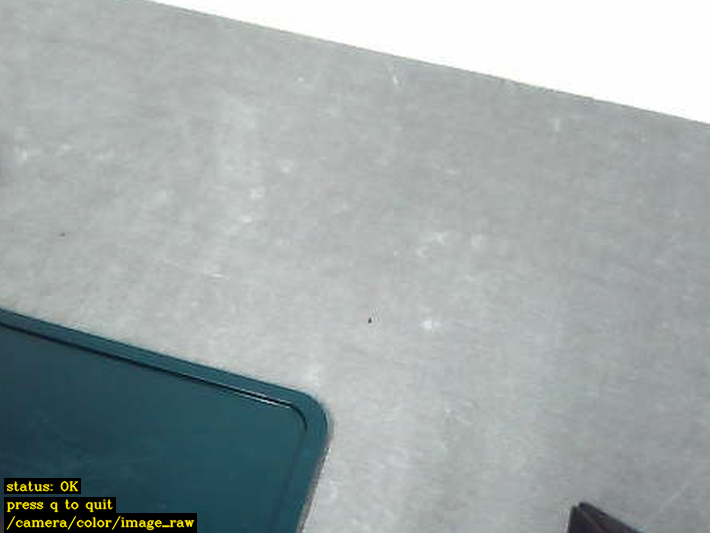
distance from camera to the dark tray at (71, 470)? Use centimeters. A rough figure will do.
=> Around 40 centimeters.
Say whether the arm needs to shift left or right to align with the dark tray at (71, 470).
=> Left.
